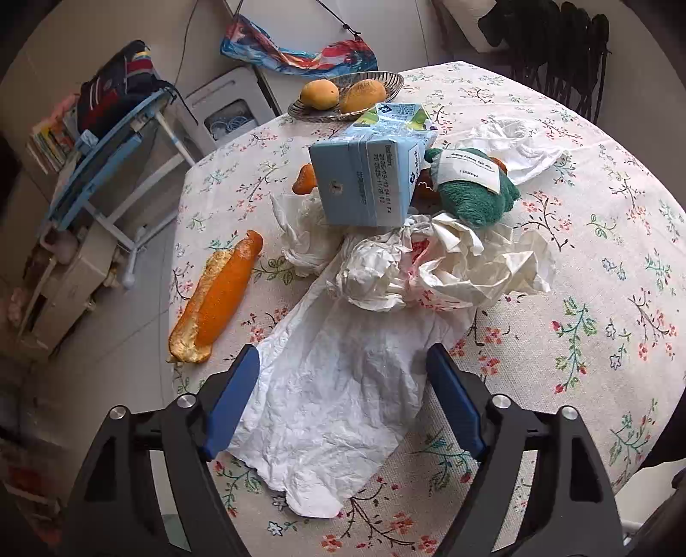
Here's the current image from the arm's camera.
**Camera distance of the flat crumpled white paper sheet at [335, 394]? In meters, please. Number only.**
0.122

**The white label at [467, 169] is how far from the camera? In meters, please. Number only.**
0.119

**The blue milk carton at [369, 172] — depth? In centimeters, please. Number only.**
10.3

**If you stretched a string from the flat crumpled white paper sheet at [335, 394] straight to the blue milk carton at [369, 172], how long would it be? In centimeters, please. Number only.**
10.4

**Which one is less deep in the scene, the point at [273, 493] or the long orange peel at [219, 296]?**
point at [273, 493]

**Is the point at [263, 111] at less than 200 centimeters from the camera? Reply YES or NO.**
YES

